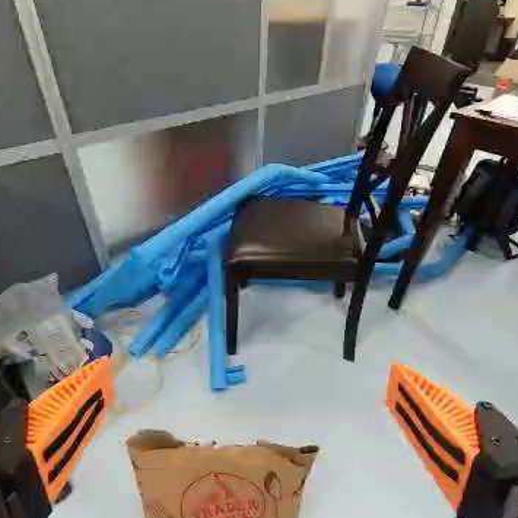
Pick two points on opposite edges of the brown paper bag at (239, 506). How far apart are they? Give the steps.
Physical size ≈ 32.5 cm
Edge pixels: (142, 496), (298, 512)
Size in the image = √((298 - 142)² + (512 - 496)²) = 157 px
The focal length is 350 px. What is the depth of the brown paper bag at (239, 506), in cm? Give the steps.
Depth = focal length × physical size / size in the image = 350 × 32.5 / 157 = 72.5 cm
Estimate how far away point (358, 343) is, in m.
1.341
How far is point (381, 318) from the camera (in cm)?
145.1
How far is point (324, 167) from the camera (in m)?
1.820
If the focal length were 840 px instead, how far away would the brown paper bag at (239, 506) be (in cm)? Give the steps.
Depth = focal length × physical size / size in the image = 840 × 32.5 / 157 = 173.9 cm
